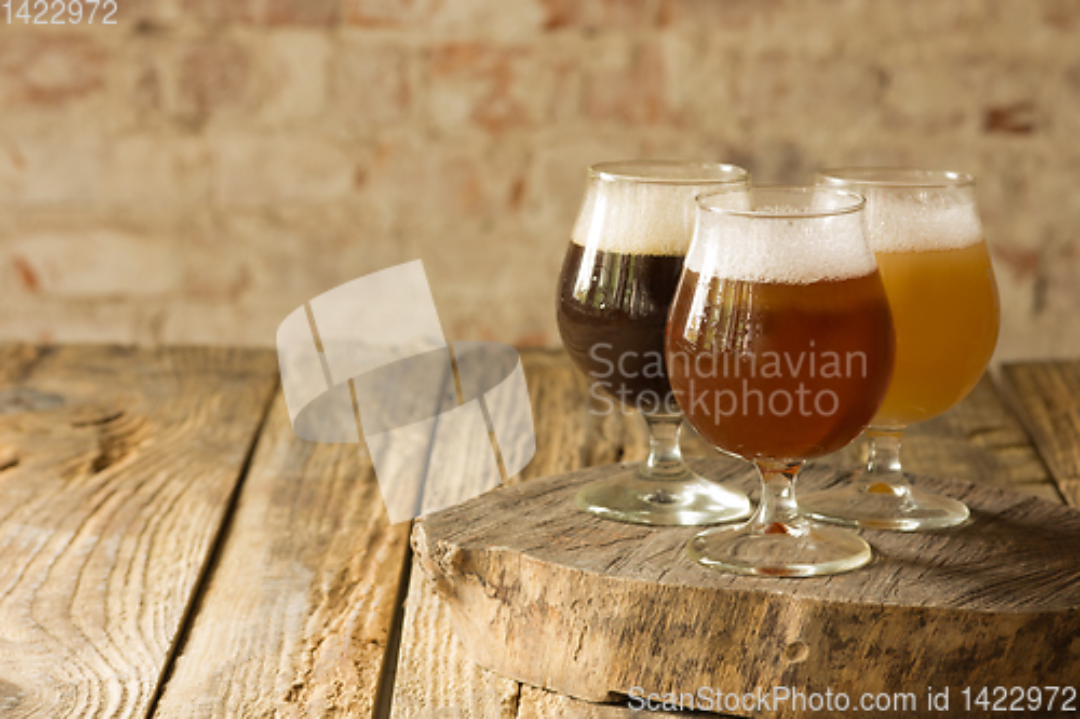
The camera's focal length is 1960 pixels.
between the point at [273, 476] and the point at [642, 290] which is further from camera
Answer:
Probably the point at [273, 476].
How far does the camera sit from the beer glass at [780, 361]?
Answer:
Roughly 757 millimetres from the viewpoint.
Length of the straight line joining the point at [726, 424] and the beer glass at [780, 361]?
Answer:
It comes to 37 millimetres.
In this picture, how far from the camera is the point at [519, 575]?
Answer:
795 millimetres or so.
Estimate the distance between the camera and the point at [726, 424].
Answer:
Around 777 millimetres.
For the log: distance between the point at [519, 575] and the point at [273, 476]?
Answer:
My estimate is 274 millimetres.
